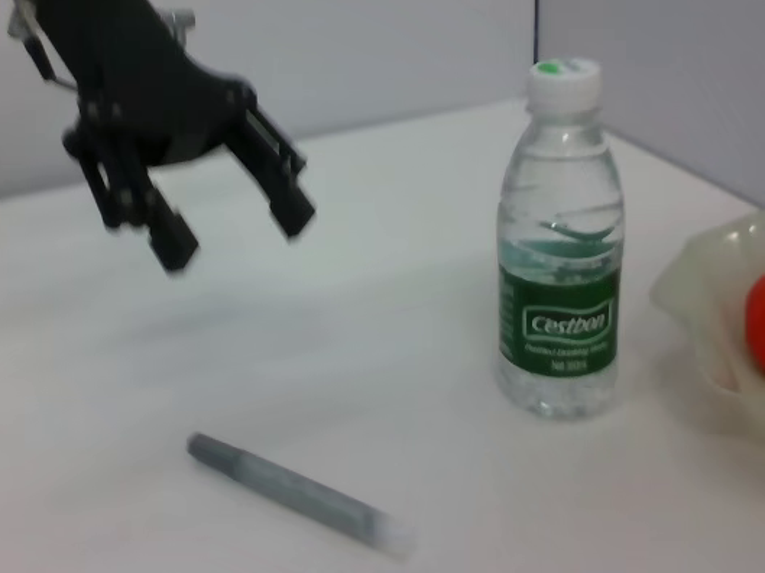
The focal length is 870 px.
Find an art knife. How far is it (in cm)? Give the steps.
Location: (294, 495)
Edges: (292, 510), (308, 477)
Span in pixels = sqrt((308 - 292)**2 + (510 - 477)**2) = 37 px
Physical span ~ 1.7 cm
Distance from the camera = focal length * physical span / span in pixels = 870 * 1.7 / 37 = 40.0 cm
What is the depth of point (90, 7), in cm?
38.1
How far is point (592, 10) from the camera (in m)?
0.795
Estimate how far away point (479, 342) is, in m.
0.528
